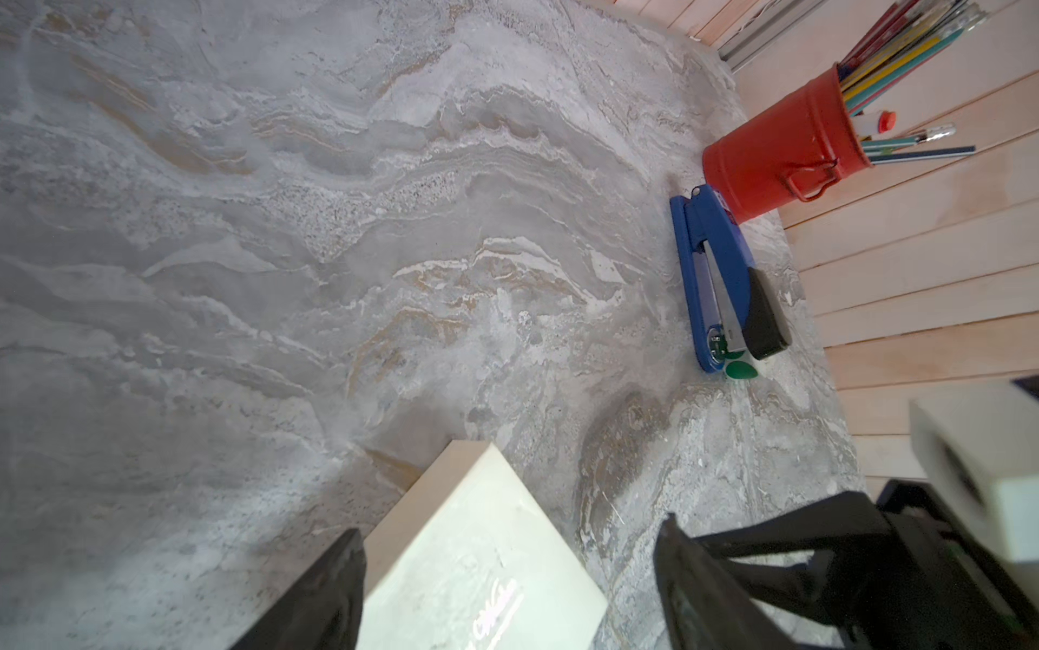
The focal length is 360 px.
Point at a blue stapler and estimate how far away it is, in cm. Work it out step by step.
Position in the image: (737, 319)
Opposite edges: (696, 187), (744, 349)
Span in pixels = √((744 − 696)² + (349 − 187)²) = 169 px
Actual span ≈ 13.7 cm
Distance from the camera = focal length × actual span / span in pixels = 360 × 13.7 / 169 = 29.2 cm
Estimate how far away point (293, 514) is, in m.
0.13
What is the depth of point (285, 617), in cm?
6.6
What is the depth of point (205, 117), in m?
0.14
